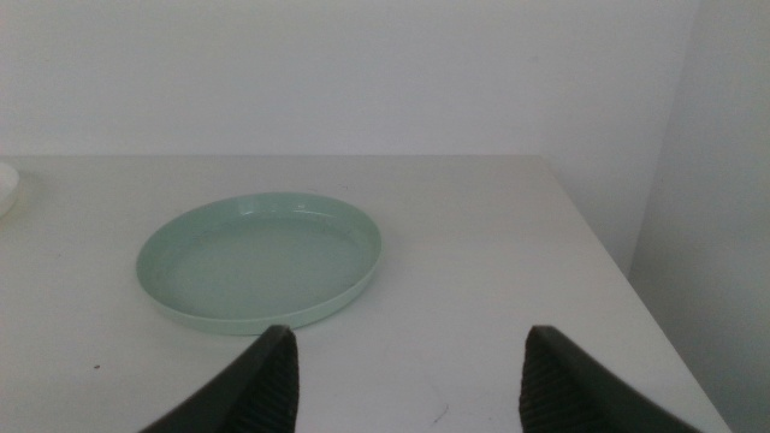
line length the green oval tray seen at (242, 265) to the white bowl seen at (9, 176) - 30.4 centimetres
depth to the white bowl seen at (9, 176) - 55.7 centimetres
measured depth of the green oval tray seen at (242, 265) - 44.0 centimetres
